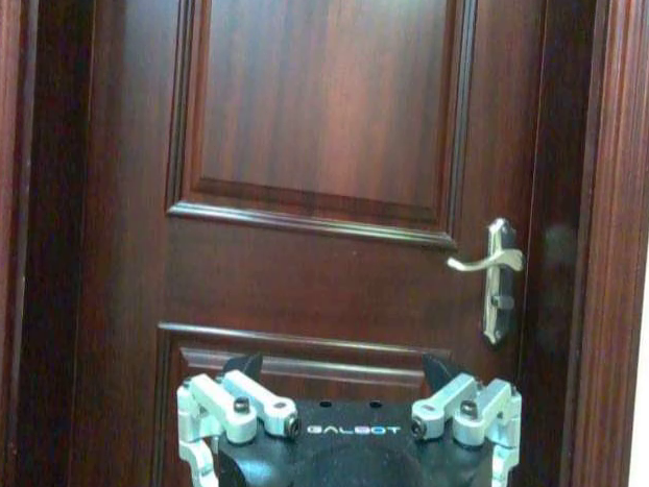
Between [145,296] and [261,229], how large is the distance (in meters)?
0.182

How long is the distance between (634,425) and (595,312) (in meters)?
0.136

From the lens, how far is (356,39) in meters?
0.508

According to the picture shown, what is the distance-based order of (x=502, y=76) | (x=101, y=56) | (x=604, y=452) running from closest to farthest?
1. (x=604, y=452)
2. (x=101, y=56)
3. (x=502, y=76)

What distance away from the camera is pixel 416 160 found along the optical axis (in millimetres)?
514

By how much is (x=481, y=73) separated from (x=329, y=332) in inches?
14.98

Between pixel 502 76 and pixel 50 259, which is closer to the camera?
pixel 50 259

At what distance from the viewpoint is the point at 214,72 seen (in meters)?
0.493

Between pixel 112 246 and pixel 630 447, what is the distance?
707 mm

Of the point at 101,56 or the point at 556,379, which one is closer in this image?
the point at 556,379

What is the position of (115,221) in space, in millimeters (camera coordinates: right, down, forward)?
(-301, -24, 482)

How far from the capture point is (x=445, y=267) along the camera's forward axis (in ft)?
1.689

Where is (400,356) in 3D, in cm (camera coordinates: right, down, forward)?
(11.5, 12.9, 51.0)

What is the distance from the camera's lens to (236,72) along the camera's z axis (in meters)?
0.496

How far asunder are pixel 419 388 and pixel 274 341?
0.747 feet

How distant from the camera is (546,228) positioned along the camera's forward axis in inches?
19.11

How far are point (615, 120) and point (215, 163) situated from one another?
1.741 feet

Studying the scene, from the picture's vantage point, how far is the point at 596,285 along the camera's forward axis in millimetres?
415

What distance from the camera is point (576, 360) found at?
424mm

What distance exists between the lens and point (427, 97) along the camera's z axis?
515 mm

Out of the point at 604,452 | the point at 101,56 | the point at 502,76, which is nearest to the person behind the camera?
the point at 604,452

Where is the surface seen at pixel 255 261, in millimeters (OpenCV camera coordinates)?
(-102, 20, 496)
